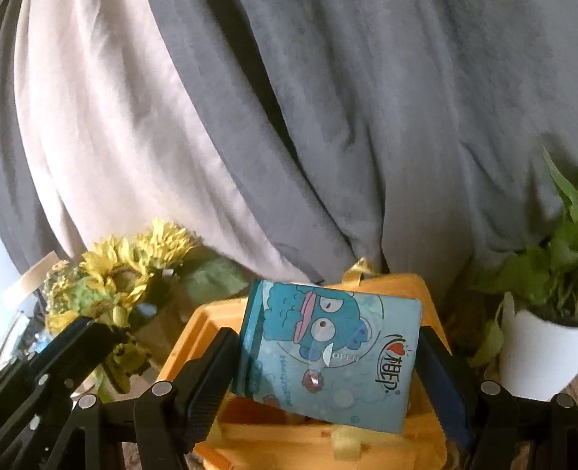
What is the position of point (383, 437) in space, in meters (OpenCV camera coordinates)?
(0.060, 0.136, 0.148)

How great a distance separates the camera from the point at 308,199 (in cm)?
35.2

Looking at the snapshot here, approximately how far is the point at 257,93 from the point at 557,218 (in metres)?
0.43

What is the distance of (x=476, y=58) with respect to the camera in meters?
0.24

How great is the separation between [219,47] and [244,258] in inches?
12.41

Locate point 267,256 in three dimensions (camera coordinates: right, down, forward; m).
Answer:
(-0.039, 0.038, 0.502)

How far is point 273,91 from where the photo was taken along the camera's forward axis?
0.32 m

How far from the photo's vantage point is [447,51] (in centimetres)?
26.2

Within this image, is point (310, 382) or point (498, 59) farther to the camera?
point (498, 59)

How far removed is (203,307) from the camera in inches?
14.62

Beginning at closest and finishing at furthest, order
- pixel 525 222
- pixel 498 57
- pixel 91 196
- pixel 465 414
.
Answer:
pixel 465 414 < pixel 498 57 < pixel 525 222 < pixel 91 196

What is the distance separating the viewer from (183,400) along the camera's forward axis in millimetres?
68

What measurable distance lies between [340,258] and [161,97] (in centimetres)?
38.2

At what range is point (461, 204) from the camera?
0.980 feet

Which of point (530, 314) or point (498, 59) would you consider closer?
point (530, 314)

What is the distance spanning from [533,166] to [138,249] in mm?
504

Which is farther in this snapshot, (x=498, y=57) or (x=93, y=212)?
(x=93, y=212)

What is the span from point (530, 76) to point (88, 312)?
0.56 m

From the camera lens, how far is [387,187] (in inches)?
11.95

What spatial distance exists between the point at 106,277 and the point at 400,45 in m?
0.42

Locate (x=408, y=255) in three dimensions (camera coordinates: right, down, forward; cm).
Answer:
(15.2, 2.5, 34.0)

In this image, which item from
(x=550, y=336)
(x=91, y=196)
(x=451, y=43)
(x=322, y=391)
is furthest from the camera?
(x=91, y=196)

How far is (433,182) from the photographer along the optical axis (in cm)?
27.6
